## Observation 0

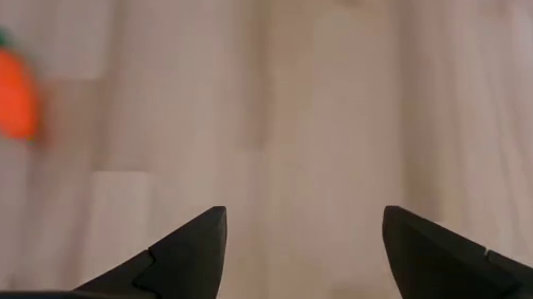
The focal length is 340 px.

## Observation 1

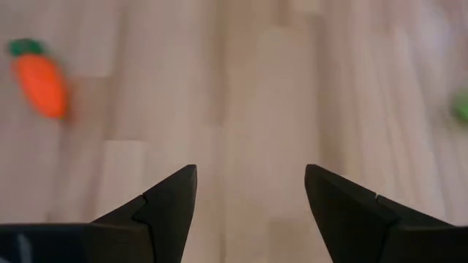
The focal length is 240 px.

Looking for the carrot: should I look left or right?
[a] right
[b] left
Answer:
b
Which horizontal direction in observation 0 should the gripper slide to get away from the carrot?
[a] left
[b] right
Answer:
b
